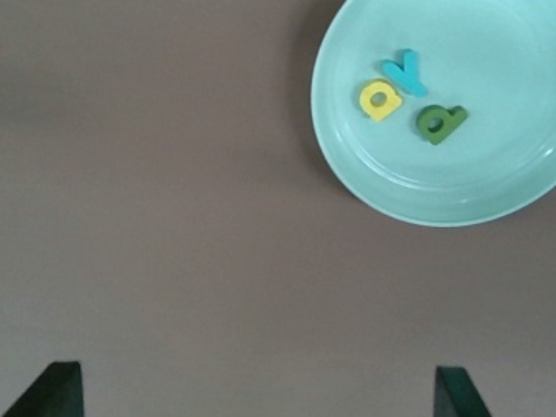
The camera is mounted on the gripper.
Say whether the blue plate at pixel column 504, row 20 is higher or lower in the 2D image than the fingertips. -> Higher.
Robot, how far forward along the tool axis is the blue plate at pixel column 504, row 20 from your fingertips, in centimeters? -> Roughly 23.7 centimeters.
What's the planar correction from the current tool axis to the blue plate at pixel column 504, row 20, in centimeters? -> Right: 14.3 centimeters and up: 12.4 centimeters.
